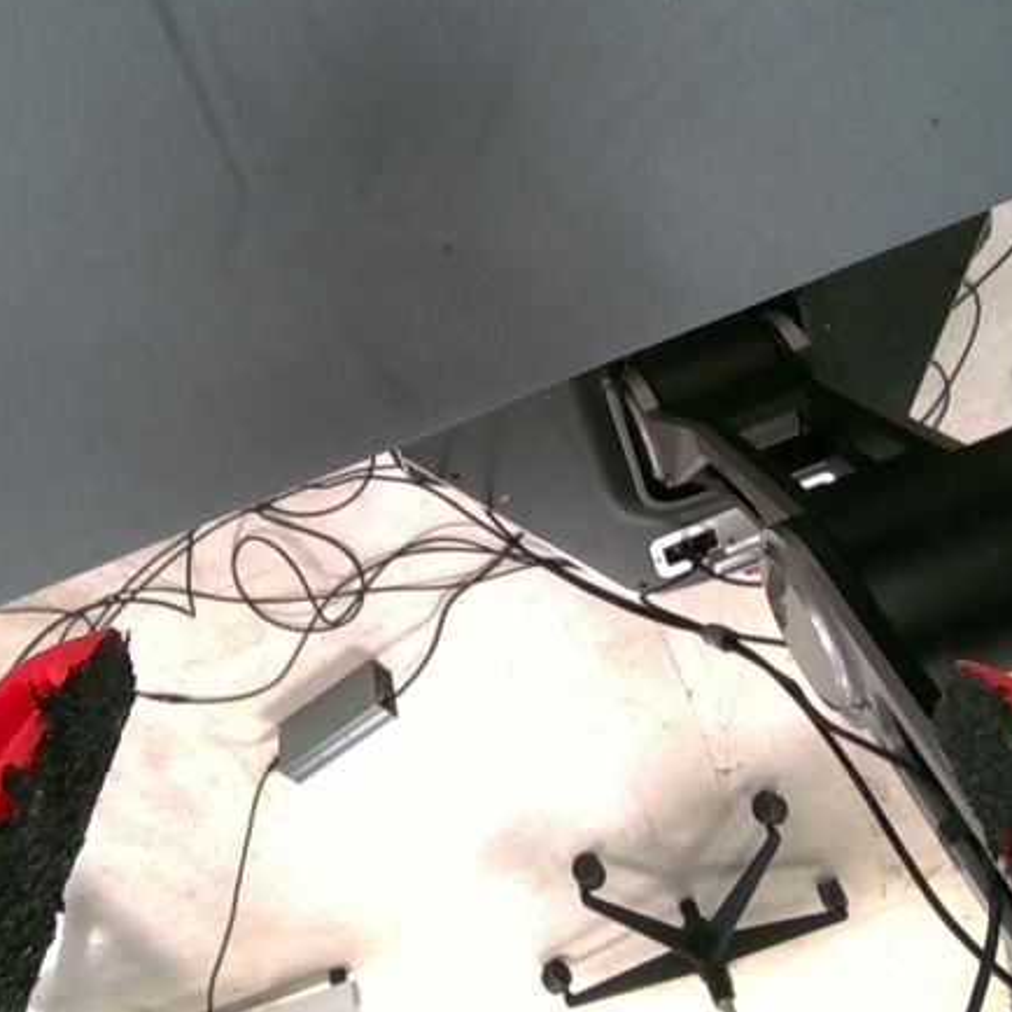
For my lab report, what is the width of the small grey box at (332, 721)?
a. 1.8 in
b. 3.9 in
b. 3.9 in
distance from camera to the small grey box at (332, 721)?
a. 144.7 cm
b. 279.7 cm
a. 144.7 cm
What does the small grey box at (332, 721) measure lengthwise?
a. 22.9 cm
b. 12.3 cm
a. 22.9 cm
